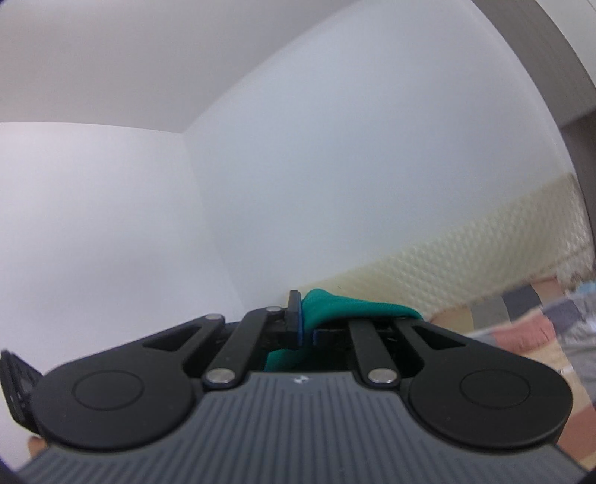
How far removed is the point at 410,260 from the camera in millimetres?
1306

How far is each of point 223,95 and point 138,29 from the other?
0.911 meters

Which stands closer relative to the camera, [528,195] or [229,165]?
[528,195]

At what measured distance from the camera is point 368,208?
4.772 feet

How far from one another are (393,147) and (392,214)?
1.172 feet

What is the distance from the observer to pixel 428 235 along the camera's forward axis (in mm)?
1304

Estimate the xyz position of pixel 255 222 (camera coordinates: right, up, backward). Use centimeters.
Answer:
(-31.1, 6.4, -180.9)

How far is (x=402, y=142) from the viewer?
132.5 cm

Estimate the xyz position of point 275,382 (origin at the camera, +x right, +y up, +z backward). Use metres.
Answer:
(-0.006, -0.035, -0.056)

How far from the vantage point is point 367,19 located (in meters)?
1.245

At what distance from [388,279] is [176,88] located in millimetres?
1772

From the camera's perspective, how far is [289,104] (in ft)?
5.184

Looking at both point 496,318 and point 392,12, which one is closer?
point 496,318

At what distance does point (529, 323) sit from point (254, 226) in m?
1.656

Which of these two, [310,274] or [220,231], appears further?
[220,231]

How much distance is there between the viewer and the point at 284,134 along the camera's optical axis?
162.9 centimetres

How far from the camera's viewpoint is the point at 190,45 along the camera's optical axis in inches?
48.51

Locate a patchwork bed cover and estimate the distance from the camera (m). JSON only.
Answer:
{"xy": [528, 328], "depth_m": 0.730}
